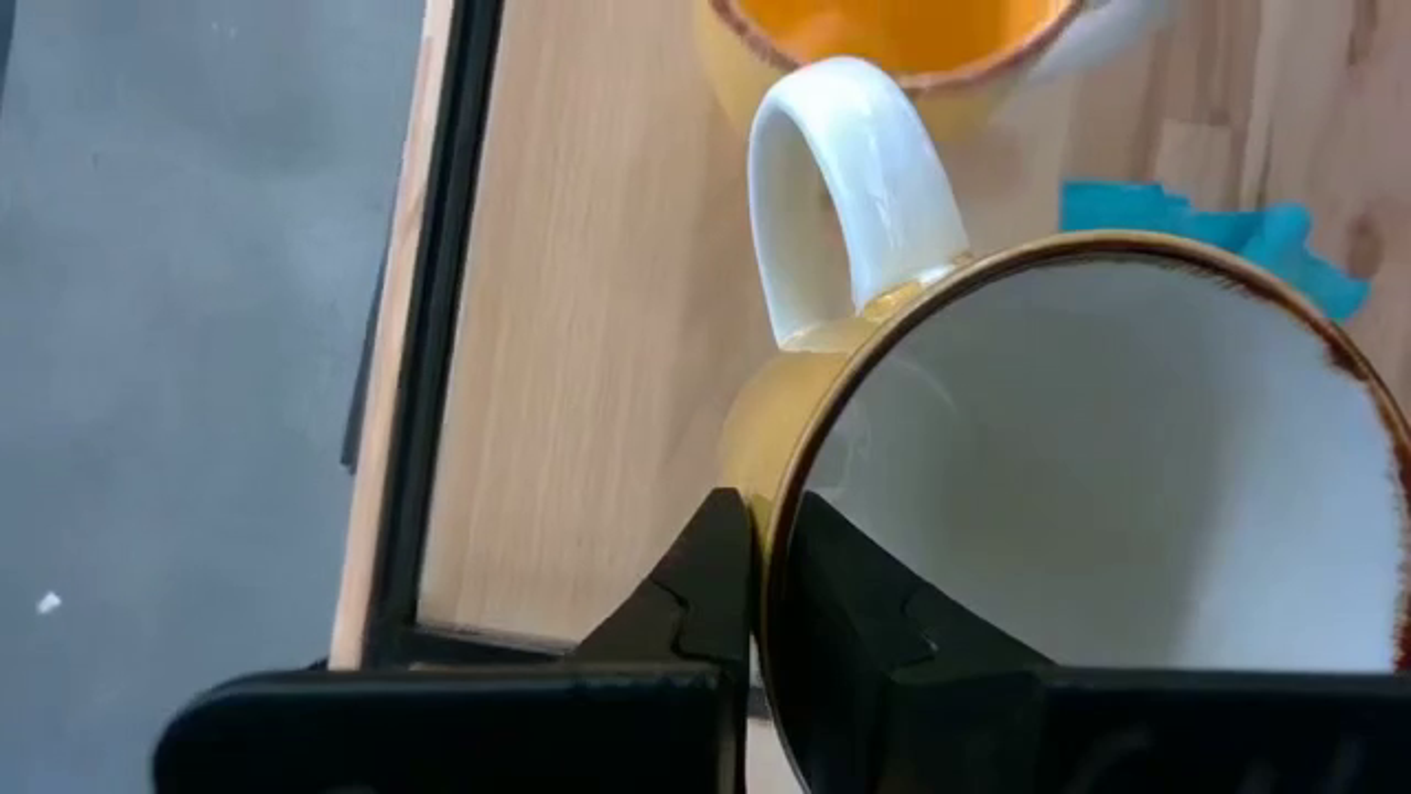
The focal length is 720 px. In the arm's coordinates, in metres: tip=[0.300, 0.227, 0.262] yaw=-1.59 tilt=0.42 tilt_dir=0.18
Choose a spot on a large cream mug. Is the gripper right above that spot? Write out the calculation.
Large cream mug: pixel (1079, 444)
Where the gripper would land: (777, 483)
Error right in the image ≈ 0.052 m
Error up in the image ≈ 0.012 m
Image right, in the arm's axes = (cos(yaw), sin(yaw)) = (cos(-1.59), sin(-1.59)) = (-0.019, -1.000)
Image up, in the arm's axes = (-sin(yaw), cos(yaw)) = (1.000, -0.019)
Move = error right × image right + error up × image up = 0.052 × (-0.019, -1.000) + 0.012 × (1.000, -0.019) = (0.011, -0.052) m
New position = tip + move = (0.300, 0.227) + (0.011, -0.052) = (0.311, 0.175) m
Length of the move = √(0.011² + (-0.052)²) = 0.053 m
Lined up (within 0.02 m)? 0.053 ≥ 0.02, so no
